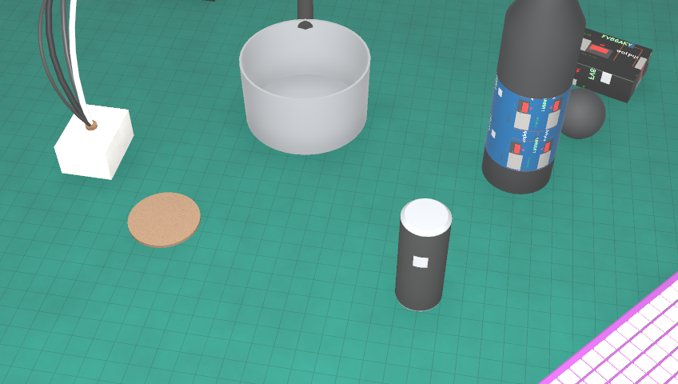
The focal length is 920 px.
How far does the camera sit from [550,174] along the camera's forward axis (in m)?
1.153

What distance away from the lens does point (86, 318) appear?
1.014 m

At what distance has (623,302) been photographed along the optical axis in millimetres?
1029

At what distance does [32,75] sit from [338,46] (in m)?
0.442

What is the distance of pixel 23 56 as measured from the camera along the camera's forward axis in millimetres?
1341

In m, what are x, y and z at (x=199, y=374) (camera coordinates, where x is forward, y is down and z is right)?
(0.964, 0.191, -0.147)

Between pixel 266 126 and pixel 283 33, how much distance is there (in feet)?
0.491

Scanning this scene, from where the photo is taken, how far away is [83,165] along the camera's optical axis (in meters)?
1.152

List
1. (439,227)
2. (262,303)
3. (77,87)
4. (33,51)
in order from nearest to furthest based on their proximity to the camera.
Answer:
(439,227) → (262,303) → (77,87) → (33,51)

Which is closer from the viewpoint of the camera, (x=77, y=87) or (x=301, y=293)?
(x=301, y=293)

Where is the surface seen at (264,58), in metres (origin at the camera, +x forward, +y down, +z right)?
(1.255, -0.183, -0.102)

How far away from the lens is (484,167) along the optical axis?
1.161 m

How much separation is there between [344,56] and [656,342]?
556 millimetres

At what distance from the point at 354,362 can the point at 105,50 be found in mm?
652

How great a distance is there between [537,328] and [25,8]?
93.0cm

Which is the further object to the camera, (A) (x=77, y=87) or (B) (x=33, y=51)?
(B) (x=33, y=51)

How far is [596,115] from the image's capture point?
3.849 feet

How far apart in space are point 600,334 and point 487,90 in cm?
43.2

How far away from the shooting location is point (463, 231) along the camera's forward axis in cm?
110.4

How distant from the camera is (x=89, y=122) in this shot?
3.785 ft

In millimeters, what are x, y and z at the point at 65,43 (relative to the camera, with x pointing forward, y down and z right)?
(1127, -182, -336)

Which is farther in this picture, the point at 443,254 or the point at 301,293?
the point at 301,293

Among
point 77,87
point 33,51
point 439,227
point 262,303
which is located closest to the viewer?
point 439,227
